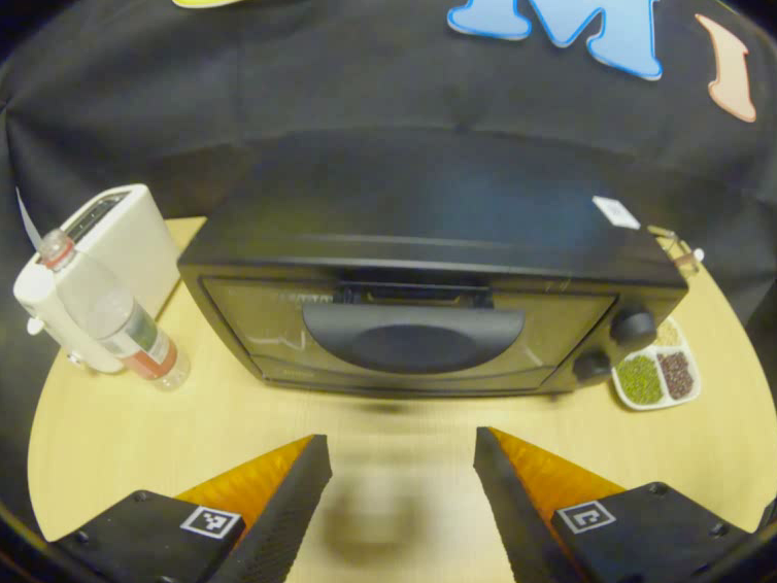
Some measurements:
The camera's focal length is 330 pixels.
Pulling the white toaster toward the side edge of the photo it's farthest from: left or right?
Answer:
right
Which direction, right or left as seen in the image, should the curved handle be nudged to get it farther from the white toaster?
Answer:
right
Adding atmospheric haze in post, where far objects fade toward gray, which of the curved handle or the white toaster would keep more of its original color?
Answer:
the curved handle
Stretching a string straight from the camera to each, which of the curved handle or the white toaster needs more string?
Answer:
the white toaster
